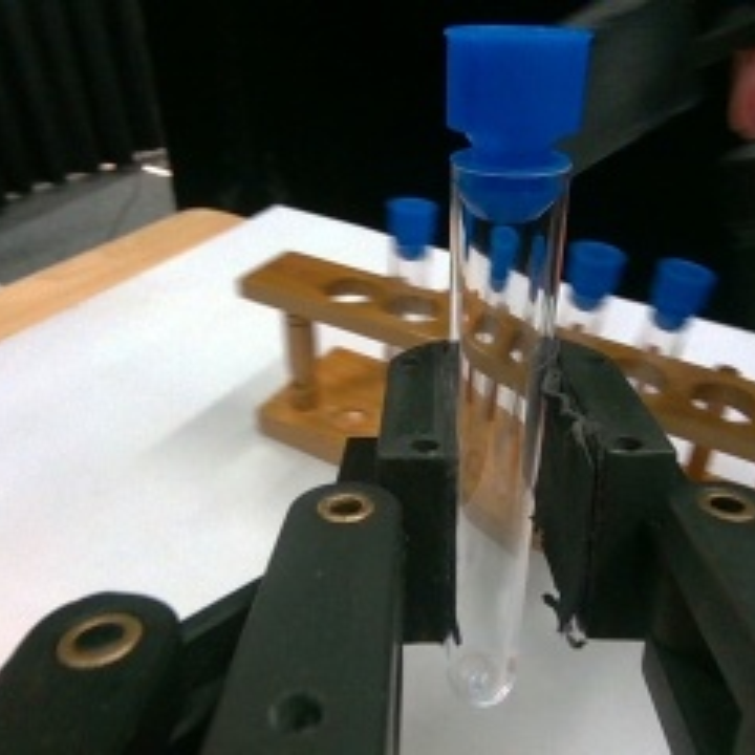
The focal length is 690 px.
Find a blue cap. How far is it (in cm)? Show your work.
Location: (684, 278)
Edges: (660, 326), (693, 261)
Apparent span = sqrt((693 - 660)^2 + (326 - 261)^2) = 73 px
True span: about 2.3 cm
Distance from the camera = focal length * true span / apparent span = 690 * 2.3 / 73 = 21.7 cm
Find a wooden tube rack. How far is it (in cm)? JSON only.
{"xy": [394, 306], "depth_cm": 27.5}
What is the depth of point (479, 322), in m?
0.07
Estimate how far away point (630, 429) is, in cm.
7.9
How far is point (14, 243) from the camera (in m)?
1.88
